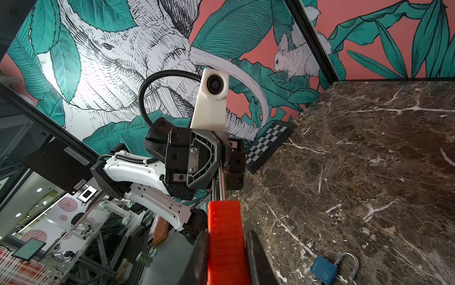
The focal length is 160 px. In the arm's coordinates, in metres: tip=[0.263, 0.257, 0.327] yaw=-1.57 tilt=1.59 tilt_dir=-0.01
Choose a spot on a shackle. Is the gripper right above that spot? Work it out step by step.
Shackle: at (221, 183)
Where the gripper would land: (223, 239)
Offset right in the image ≈ 0.003 m
Offset up in the image ≈ 0.042 m
Image right, in the arm's axes = (cos(yaw), sin(yaw)) = (cos(-1.57), sin(-1.57)) = (0.001, -1.000)
Image up, in the arm's axes = (-sin(yaw), cos(yaw)) = (1.000, 0.001)
Move = offset right × image right + offset up × image up = 0.003 × (0.001, -1.000) + 0.042 × (1.000, 0.001) = (0.042, -0.003) m
New position = tip + move = (0.263, 0.257) + (0.042, -0.003) = (0.305, 0.254) m
Length of the move = √(0.042² + (-0.003)²) = 0.042 m
Lined up (within 0.02 m)? 0.042 ≥ 0.02, so no
